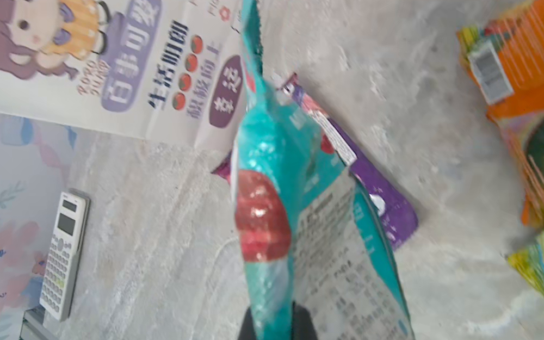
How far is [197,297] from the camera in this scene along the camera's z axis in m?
0.42

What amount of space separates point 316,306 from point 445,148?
21.4 cm

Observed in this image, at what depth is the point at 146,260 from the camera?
48.5 cm

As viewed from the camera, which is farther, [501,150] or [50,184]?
[50,184]

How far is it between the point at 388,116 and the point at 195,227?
0.815ft

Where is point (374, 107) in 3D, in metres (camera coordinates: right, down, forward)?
(0.087, -0.050, 0.305)

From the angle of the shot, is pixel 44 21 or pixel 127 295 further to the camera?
pixel 127 295

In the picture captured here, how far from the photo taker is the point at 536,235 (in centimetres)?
23.3

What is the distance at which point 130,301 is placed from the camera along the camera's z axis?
496mm

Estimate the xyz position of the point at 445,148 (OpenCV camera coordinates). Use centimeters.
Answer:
(13.0, -1.6, 26.9)

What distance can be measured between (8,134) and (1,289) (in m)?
0.24

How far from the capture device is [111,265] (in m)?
0.53

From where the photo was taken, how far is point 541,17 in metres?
0.20

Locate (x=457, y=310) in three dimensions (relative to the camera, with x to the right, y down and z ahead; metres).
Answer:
(0.128, 0.088, 0.260)

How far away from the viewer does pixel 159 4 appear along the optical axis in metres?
0.29

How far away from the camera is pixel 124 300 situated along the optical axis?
19.84 inches

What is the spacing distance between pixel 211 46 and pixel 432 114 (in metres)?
0.20

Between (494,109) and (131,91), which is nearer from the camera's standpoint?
(494,109)

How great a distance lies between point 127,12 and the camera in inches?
10.62

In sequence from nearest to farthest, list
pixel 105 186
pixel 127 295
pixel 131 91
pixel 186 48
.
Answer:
pixel 131 91
pixel 186 48
pixel 127 295
pixel 105 186

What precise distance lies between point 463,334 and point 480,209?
0.08 meters

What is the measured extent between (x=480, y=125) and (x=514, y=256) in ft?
0.27

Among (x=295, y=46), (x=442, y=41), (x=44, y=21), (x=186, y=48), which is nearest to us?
(x=44, y=21)
